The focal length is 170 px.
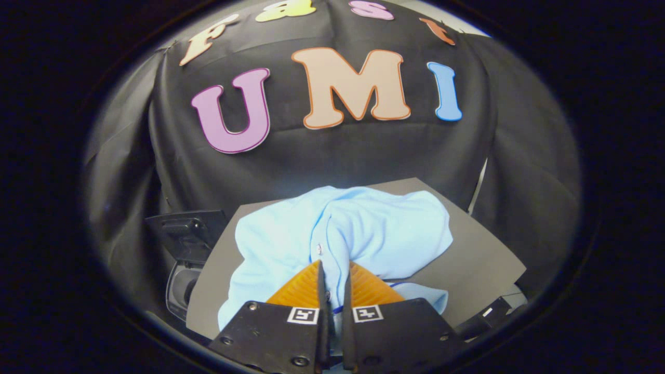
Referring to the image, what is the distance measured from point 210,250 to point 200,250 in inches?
1.60

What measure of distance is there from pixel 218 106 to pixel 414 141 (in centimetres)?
65.6

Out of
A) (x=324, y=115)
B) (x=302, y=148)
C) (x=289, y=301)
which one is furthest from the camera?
(x=302, y=148)

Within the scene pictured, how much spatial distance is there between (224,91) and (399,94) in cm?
54.4

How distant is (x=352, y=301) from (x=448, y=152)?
65.6 cm

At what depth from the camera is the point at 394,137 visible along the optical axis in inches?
19.08

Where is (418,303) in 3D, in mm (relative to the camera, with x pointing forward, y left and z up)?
(62, -42, -64)

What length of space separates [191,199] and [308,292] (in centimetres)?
70.8

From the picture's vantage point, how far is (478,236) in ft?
0.49

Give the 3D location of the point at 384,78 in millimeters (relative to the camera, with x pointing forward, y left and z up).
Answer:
(372, -143, 391)

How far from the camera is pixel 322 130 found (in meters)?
0.46

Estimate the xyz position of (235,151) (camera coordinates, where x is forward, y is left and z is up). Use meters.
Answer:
(0.466, 0.325, 0.158)

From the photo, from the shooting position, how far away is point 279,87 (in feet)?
1.21

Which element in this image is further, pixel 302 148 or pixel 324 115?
pixel 302 148

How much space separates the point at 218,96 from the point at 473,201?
3.999 feet

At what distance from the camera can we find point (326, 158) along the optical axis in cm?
50.7

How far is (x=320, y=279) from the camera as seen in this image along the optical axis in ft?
0.35

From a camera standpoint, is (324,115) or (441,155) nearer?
(324,115)

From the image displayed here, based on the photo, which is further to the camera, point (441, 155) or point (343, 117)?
point (441, 155)

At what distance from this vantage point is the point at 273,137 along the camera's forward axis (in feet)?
1.49

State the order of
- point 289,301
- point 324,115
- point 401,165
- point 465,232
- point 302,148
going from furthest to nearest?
point 401,165 → point 302,148 → point 324,115 → point 465,232 → point 289,301

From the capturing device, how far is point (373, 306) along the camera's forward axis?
65 millimetres

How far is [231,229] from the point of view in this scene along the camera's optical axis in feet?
0.79
